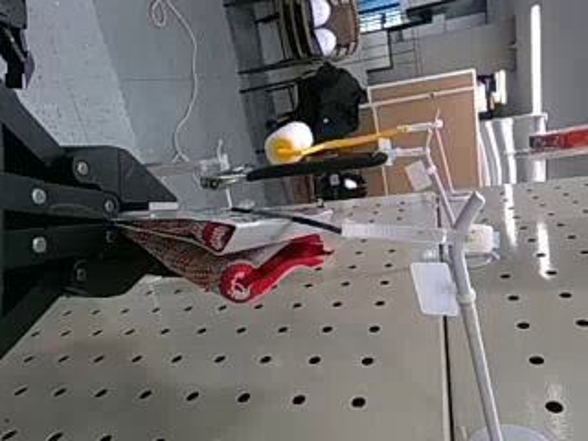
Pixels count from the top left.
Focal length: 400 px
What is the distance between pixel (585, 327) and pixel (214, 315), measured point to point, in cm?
22.9
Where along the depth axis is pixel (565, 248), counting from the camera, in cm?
27.0
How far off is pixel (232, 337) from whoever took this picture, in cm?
25.8
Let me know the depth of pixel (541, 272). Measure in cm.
24.7
